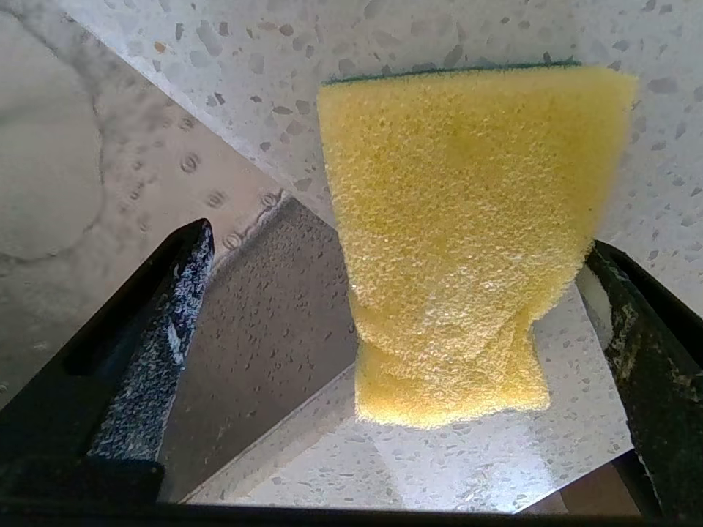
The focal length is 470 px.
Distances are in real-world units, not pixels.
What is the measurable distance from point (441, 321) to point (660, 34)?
0.082m

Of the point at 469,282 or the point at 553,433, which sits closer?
the point at 469,282

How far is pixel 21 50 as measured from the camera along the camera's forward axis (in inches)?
11.62

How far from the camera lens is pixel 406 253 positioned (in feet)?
0.361

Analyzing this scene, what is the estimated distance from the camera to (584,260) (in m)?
0.114

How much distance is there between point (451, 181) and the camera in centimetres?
10.1

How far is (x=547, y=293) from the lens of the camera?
0.117 metres

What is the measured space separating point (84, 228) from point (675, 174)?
0.351 metres

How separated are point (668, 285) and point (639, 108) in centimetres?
5.8

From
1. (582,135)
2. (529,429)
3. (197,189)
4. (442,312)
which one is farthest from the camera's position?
(197,189)

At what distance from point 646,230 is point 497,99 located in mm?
68

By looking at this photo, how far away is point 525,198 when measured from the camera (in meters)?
0.104

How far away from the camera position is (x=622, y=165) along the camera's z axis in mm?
120

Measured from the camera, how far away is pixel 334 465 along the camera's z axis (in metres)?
0.177

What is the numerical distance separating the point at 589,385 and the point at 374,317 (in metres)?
0.091

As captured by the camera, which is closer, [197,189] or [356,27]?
[356,27]

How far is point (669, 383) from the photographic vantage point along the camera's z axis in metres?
0.082

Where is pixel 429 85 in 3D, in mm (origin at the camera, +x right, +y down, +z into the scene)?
(15, -36, 94)

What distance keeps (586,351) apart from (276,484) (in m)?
0.123

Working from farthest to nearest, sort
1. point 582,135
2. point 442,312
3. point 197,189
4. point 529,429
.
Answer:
1. point 197,189
2. point 529,429
3. point 442,312
4. point 582,135

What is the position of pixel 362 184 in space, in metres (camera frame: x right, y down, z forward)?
(0.002, -0.017, 0.102)

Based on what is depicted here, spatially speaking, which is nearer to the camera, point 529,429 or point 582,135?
point 582,135

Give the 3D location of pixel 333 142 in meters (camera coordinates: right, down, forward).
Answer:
(-0.004, -0.026, 0.100)
